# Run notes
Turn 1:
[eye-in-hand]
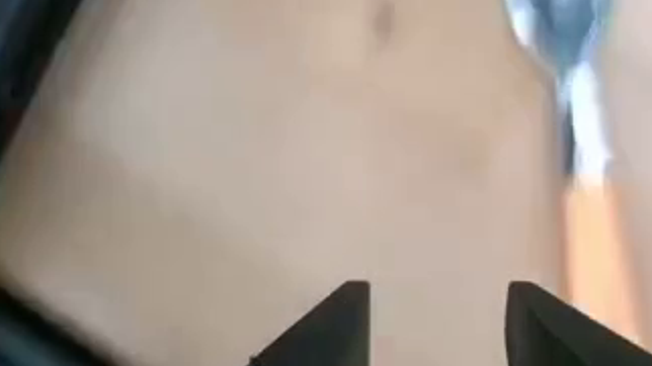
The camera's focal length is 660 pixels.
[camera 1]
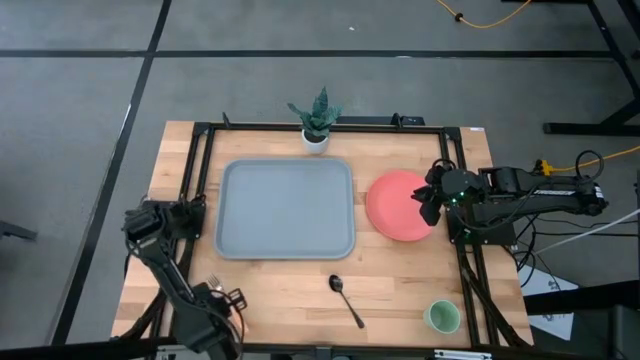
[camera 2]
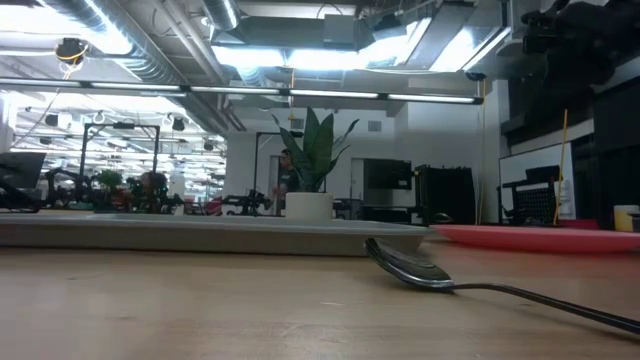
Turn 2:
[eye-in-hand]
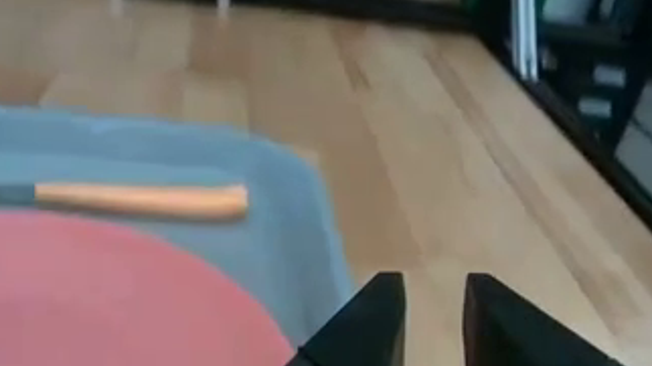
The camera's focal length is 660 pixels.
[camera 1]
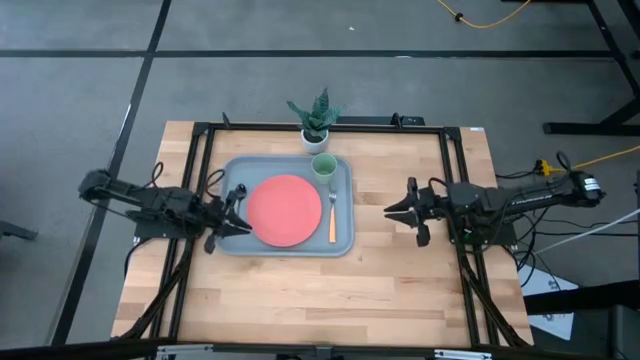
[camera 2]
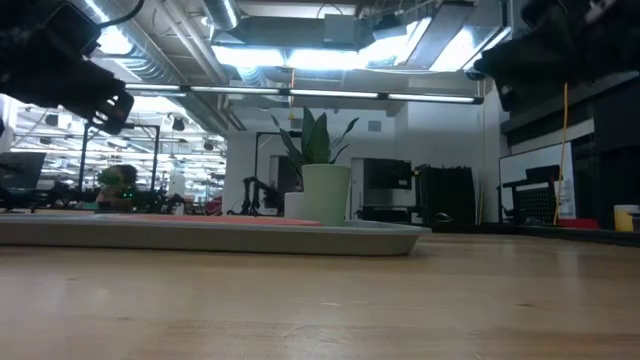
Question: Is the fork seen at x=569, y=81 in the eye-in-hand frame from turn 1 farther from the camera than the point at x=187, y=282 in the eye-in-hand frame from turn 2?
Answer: No

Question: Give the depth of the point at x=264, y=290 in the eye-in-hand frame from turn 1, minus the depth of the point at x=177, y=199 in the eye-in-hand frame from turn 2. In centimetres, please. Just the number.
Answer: -18.3

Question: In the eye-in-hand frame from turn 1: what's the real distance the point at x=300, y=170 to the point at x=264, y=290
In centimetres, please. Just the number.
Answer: 3.4

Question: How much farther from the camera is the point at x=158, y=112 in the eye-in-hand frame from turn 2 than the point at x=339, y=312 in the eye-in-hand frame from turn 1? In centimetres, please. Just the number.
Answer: 38.7

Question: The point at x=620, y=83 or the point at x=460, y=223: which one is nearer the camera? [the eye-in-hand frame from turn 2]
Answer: point at x=460, y=223

